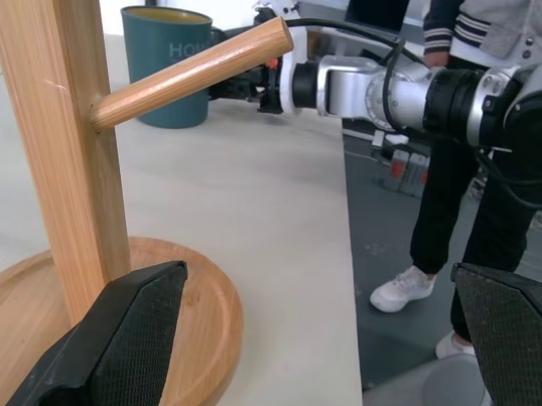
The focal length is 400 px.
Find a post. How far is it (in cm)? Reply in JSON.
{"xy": [48, 40], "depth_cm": 10.3}
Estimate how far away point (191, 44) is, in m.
0.375
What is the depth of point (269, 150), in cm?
40.8
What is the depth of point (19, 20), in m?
0.101
